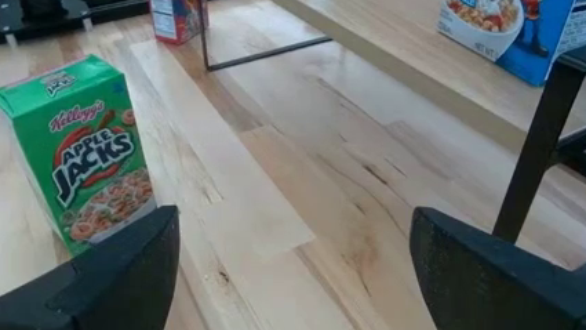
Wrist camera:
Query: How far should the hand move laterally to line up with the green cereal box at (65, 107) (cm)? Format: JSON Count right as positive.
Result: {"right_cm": -12.5}
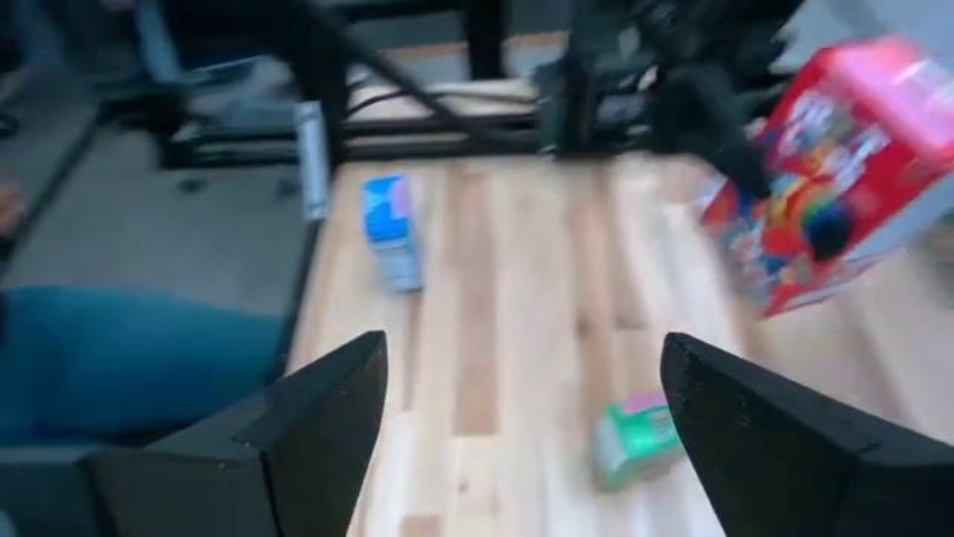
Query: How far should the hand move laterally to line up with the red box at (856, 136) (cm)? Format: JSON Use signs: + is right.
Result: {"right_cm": 14.1}
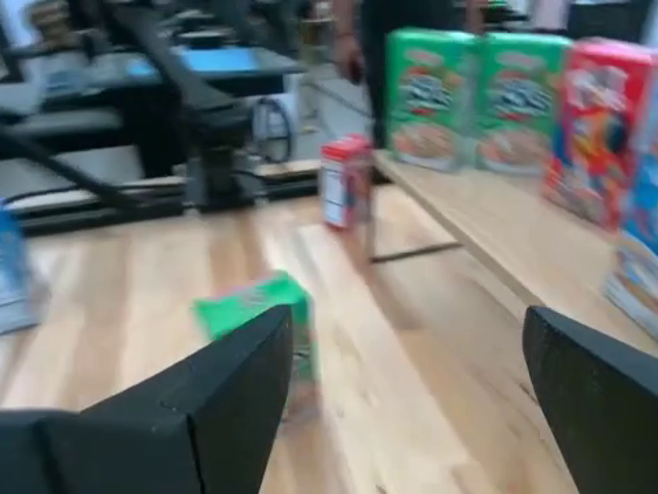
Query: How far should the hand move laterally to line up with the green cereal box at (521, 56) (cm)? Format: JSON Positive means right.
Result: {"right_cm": 12.2}
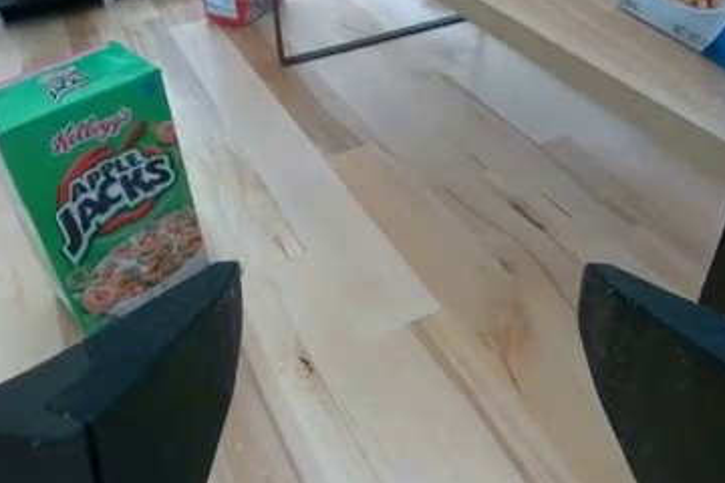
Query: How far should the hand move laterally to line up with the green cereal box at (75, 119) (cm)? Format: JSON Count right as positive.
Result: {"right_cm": -12.6}
